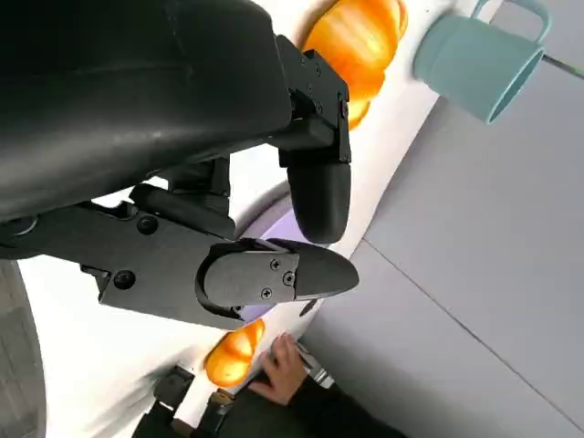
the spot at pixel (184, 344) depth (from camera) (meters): 0.389
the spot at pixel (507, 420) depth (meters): 0.585
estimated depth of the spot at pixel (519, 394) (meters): 0.557
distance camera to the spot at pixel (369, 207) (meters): 0.589
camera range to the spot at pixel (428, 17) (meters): 0.322
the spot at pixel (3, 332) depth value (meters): 0.978
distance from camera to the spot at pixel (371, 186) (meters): 0.528
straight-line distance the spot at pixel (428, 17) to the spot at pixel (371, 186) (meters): 0.246
